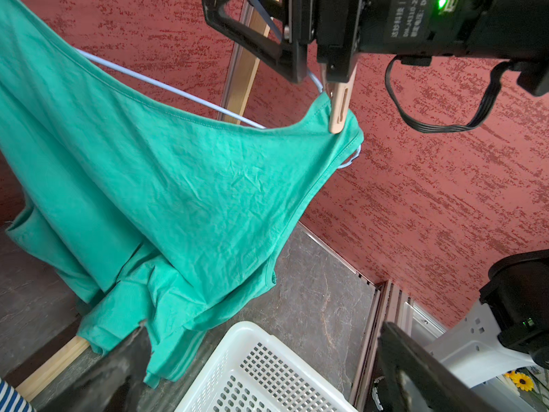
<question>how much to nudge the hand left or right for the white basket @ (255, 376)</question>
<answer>1.8 cm left</answer>
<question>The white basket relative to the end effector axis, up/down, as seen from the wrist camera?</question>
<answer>34.8 cm down</answer>
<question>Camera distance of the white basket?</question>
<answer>40.6 cm</answer>
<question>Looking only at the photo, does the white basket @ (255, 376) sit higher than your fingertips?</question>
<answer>no</answer>
